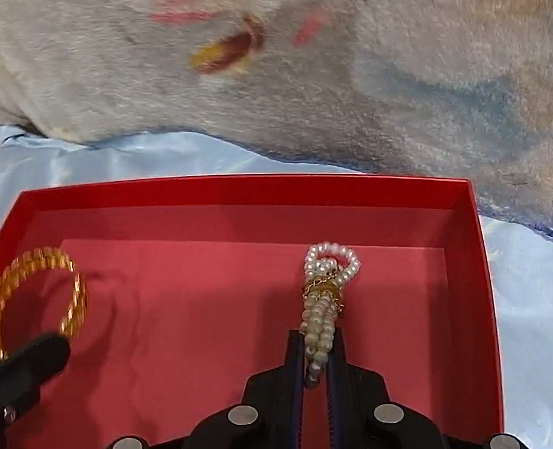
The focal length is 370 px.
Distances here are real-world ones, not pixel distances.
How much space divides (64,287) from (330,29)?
19.8cm

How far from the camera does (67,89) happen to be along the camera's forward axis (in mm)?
266

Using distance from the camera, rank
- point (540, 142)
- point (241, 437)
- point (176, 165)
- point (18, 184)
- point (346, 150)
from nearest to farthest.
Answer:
point (241, 437) → point (540, 142) → point (346, 150) → point (176, 165) → point (18, 184)

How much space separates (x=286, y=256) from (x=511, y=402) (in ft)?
0.418

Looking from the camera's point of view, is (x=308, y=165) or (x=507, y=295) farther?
(x=308, y=165)

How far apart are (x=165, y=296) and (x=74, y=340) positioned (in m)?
0.061

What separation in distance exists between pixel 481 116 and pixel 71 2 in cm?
24.3

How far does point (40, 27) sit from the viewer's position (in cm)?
20.9

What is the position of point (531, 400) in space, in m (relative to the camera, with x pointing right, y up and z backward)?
(0.111, -0.077, -0.122)

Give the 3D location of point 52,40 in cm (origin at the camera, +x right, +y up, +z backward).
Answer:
(-17.0, 13.9, -21.8)

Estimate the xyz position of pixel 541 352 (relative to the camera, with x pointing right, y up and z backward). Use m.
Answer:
(0.123, -0.059, -0.134)

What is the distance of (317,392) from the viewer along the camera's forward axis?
143 millimetres

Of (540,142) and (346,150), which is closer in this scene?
(540,142)

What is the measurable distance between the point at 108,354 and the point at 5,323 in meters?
0.077

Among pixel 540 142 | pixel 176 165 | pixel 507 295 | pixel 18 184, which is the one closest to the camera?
pixel 540 142

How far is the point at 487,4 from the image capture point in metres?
0.098

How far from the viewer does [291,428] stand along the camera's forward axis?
0.230 ft

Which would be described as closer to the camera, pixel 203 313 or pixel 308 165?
pixel 203 313

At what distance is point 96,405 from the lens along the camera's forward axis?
0.503 feet

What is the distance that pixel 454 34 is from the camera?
0.379ft

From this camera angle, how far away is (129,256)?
20.2 centimetres

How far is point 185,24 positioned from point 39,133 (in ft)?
0.945

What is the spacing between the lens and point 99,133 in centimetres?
30.3
